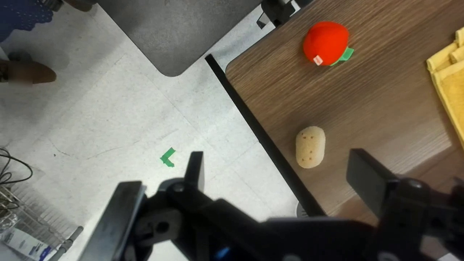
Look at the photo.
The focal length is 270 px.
To slide the potato away from the centre of the photo, which side of it should you push on, right or left?
=> left
If the photo were flipped vertically, which side would the towel located at 453,82 be on, left or right?
=> right
For a narrow frame that holds only half the photo, right or left, which half should go in so the part of the towel located at 453,82 is excluded?
=> left
Between saying the potato is on the photo's right and saying it is on the photo's left, which is accurate, the second or the first?
=> the first
